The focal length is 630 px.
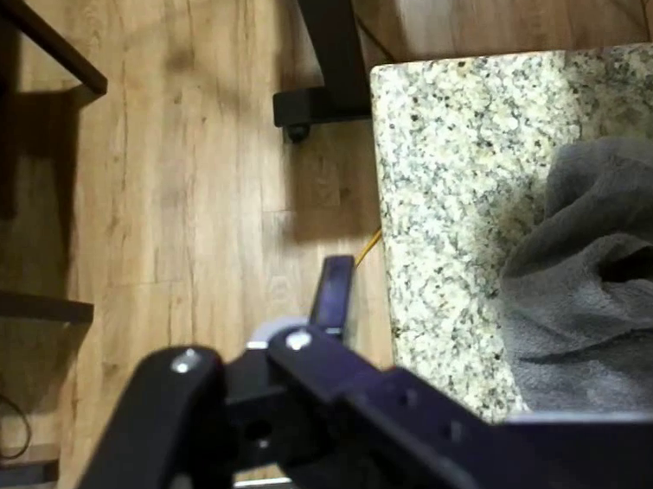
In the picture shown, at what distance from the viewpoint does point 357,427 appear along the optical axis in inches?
3.59

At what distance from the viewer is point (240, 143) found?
1477 millimetres

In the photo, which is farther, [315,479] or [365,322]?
[365,322]

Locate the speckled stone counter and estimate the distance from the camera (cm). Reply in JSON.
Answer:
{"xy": [452, 167], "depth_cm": 54.6}

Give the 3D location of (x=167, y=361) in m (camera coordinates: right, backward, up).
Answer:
(-0.026, -0.111, -0.019)

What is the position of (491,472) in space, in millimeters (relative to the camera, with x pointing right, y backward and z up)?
(19, -74, -27)

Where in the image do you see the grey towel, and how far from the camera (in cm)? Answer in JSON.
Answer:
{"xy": [592, 313], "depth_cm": 43.9}

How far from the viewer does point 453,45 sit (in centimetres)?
144.1

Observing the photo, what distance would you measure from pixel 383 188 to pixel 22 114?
4.196ft

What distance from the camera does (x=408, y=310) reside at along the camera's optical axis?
1.738 ft

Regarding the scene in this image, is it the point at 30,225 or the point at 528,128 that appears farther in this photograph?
the point at 30,225

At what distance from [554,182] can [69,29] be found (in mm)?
1430

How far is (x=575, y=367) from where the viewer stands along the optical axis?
0.49 m

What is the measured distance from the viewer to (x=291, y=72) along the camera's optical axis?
1492 mm

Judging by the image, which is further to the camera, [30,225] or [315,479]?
[30,225]

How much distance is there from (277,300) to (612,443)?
4.339 feet

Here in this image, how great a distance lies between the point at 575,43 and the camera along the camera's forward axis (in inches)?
55.08

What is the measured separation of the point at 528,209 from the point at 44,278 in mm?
1233

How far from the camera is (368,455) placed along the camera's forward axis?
0.305 feet
